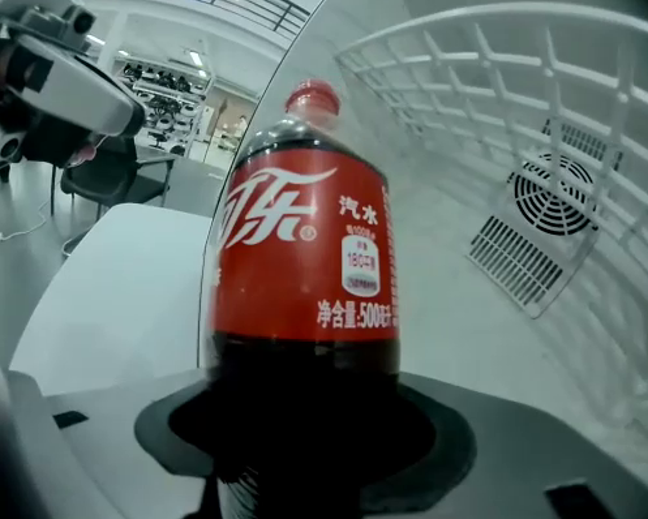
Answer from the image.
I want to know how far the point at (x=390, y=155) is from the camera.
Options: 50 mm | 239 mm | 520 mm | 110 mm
239 mm
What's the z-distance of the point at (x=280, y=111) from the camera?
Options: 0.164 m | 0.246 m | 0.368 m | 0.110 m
0.164 m
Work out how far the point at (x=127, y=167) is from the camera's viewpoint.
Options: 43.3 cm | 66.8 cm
66.8 cm
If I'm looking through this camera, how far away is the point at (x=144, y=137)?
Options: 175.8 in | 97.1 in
97.1 in
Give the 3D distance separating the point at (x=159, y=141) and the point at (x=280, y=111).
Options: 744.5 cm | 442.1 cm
442.1 cm
